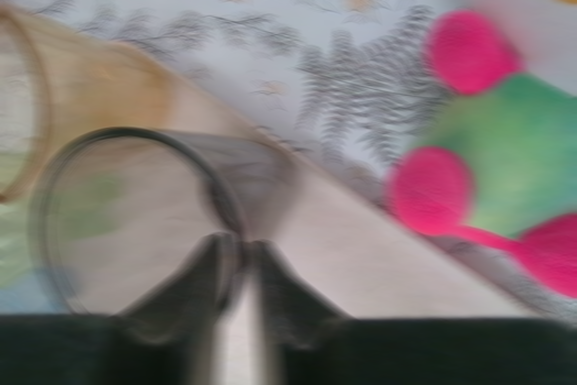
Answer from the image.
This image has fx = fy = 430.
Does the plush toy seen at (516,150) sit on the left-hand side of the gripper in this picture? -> No
